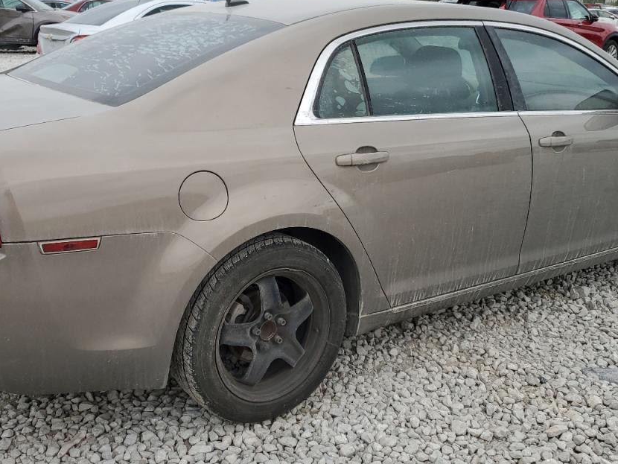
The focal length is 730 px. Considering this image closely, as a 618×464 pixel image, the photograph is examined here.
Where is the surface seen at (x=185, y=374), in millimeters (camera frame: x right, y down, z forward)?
(-443, 510, 2608)

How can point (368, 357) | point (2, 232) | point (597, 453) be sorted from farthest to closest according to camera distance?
point (368, 357) → point (597, 453) → point (2, 232)

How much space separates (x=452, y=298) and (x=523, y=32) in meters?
1.34

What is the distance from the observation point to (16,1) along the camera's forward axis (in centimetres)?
1794

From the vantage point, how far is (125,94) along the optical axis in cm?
260

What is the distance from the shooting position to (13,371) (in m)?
2.33

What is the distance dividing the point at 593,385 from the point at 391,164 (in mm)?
1367

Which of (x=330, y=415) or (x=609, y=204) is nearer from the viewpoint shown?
(x=330, y=415)

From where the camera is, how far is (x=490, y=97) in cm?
331

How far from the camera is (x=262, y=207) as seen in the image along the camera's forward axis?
8.30 ft

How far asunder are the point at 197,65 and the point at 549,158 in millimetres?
1713

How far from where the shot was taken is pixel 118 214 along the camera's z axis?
2290mm

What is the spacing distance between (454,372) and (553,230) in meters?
0.87

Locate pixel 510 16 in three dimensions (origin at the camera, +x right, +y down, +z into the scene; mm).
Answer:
(970, -1037, 3516)

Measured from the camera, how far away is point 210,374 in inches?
103

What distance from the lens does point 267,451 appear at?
2721 millimetres

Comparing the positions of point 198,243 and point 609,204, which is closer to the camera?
point 198,243

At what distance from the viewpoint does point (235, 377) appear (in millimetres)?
2804

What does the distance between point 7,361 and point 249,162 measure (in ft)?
3.34

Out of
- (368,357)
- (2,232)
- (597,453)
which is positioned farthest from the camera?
(368,357)

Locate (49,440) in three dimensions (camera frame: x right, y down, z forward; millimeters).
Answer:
(-972, 780, 2731)

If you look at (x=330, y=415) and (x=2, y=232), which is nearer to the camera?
(x=2, y=232)

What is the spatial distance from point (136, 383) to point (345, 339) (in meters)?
1.32
